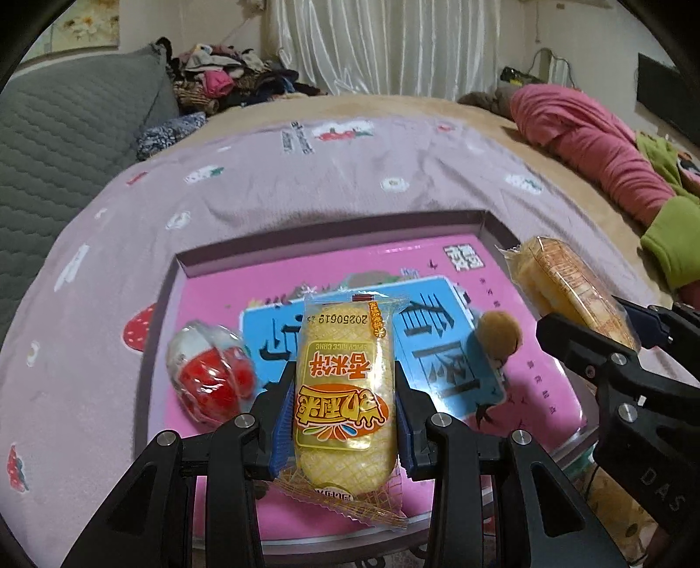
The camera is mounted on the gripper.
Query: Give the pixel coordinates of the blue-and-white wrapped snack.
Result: I can't tell, because I don't see any blue-and-white wrapped snack.
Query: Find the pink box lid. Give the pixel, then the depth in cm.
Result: (210, 266), 22.0 cm
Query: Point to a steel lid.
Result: I'd need a view that shows the steel lid, and this one doesn't.
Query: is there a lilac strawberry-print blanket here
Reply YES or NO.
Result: YES
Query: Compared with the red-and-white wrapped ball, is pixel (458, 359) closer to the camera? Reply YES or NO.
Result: NO
